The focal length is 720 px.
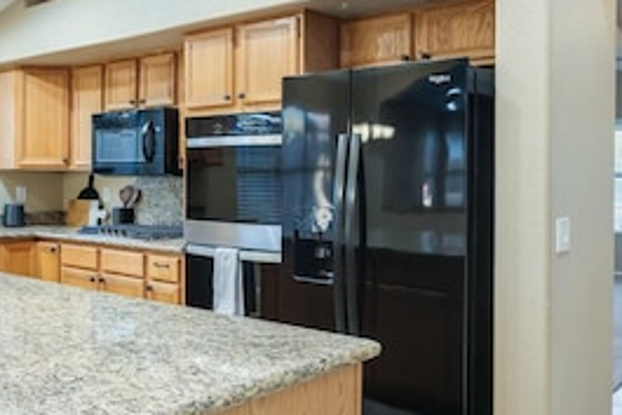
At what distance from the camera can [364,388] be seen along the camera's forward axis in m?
3.05

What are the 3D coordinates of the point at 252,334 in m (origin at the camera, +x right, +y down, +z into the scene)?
(-0.16, 0.33, 1.86)

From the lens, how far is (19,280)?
105 inches

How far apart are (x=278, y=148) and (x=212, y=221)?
2.04 ft

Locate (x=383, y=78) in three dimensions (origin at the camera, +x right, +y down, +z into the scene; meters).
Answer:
(0.29, -0.53, 2.93)

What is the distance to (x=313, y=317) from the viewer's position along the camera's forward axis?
3.24 metres

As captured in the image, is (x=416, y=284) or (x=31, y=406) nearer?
(x=31, y=406)

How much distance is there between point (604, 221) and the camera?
3133mm

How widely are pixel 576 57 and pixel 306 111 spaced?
1.13m

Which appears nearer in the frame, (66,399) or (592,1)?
(66,399)

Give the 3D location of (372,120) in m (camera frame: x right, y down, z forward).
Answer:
(0.24, -0.36, 2.97)

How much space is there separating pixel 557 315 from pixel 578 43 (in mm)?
1046

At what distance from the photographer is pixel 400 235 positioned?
290 centimetres

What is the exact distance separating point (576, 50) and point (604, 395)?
4.87 feet

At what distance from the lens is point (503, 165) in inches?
108

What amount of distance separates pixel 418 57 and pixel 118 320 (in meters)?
2.10

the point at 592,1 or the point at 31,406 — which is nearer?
the point at 31,406

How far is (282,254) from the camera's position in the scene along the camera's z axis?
333 centimetres

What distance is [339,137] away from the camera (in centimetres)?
308

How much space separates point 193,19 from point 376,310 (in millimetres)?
1963

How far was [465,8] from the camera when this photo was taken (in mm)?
3329
